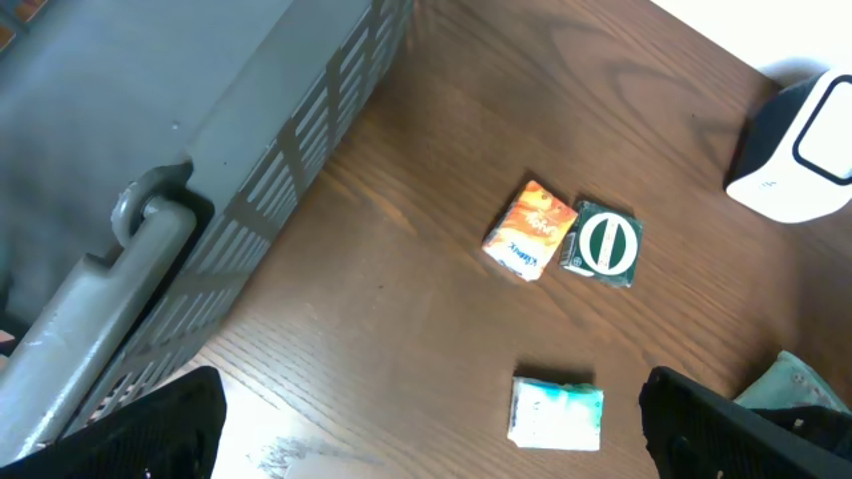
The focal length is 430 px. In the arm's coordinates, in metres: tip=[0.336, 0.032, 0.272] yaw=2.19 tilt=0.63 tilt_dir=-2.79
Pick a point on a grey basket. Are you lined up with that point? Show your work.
Grey basket: at (200, 159)
Spot straight below the gripper: (364, 328)
Offset right in the image ≈ -0.076 m
Offset up in the image ≈ 0.075 m
Image right, in the arm's axes = (cos(yaw), sin(yaw)) = (cos(2.19), sin(2.19)) = (-0.580, 0.814)
Image up, in the arm's axes = (-sin(yaw), cos(yaw)) = (-0.814, -0.580)
Move = offset right × image right + offset up × image up = -0.076 × (-0.580, 0.814) + 0.075 × (-0.814, -0.580) = (-0.017, -0.105) m
New position = tip + move = (0.336, 0.032) + (-0.017, -0.105) = (0.319, -0.073) m
Length of the move = √((-0.017)² + (-0.105)²) = 0.106 m
Lined up (within 0.02 m)? 0.106 ≥ 0.02, so no
